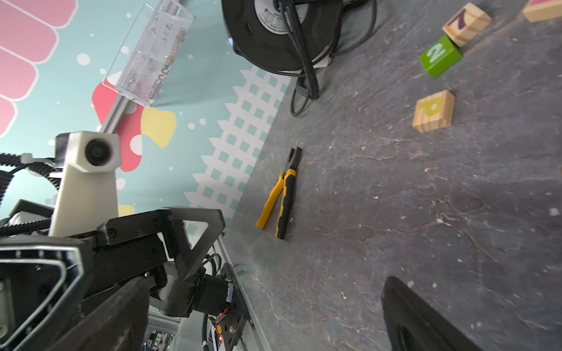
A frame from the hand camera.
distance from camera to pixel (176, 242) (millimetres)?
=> about 225mm
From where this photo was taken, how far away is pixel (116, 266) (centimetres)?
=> about 19.0cm
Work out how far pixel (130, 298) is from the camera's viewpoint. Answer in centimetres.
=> about 8.4cm
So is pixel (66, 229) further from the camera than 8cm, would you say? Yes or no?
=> yes
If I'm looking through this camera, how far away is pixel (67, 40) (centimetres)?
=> about 59.3cm
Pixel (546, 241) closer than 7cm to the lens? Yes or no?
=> no
